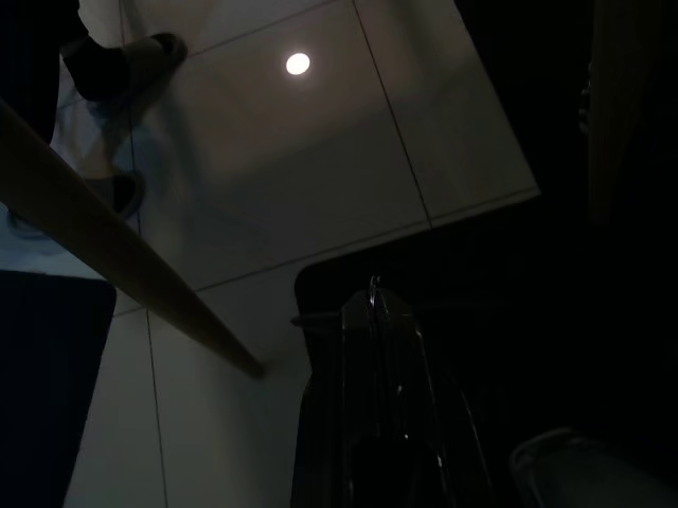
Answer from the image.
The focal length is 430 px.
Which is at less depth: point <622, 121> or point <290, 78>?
Point <622, 121>
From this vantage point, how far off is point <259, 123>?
35.6 in
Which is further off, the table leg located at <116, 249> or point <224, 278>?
Point <224, 278>
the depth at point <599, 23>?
14.1 in
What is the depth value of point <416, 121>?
33.3 in
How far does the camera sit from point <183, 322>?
18.7 in
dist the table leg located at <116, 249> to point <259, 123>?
24.4 in
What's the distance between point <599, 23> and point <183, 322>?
19.4 in
